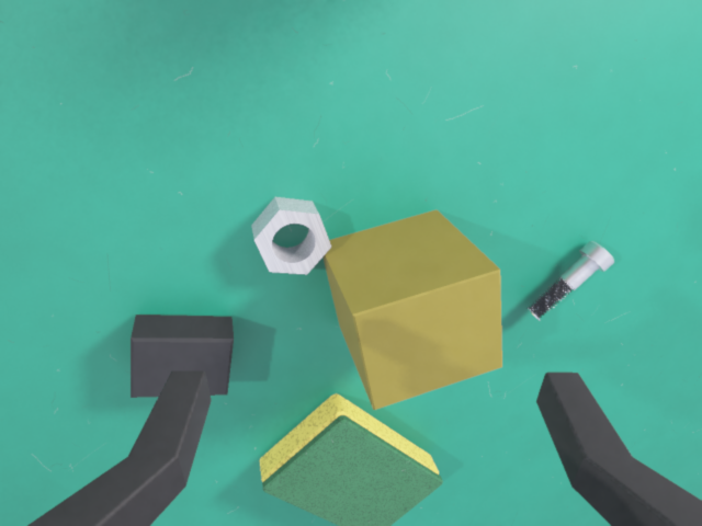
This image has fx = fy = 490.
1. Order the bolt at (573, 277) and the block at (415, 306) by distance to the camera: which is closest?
The closer one is the block.
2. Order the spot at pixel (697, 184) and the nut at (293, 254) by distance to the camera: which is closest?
The closer one is the nut at (293, 254).
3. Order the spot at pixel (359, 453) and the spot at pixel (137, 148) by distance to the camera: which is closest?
The closer one is the spot at pixel (137, 148).
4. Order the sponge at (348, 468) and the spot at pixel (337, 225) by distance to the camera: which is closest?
The closer one is the spot at pixel (337, 225).
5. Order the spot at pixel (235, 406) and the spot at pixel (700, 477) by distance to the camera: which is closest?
The closer one is the spot at pixel (235, 406).
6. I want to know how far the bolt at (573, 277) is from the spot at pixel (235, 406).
roughly 21.5 cm
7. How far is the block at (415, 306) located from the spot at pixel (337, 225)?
7.1 cm or so.
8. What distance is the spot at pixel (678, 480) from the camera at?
The camera is 47.6 cm from the spot at pixel (678, 480).
